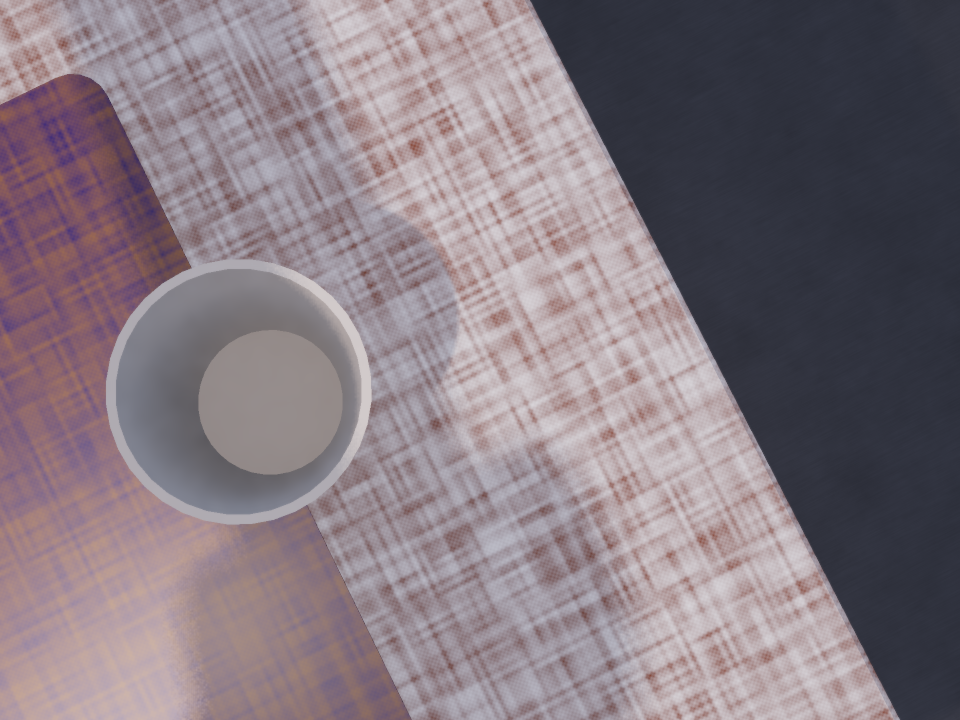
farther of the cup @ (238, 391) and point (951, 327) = point (951, 327)
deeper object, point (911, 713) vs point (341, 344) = point (911, 713)
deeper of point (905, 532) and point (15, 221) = point (905, 532)
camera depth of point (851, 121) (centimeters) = 156
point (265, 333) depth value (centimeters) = 64
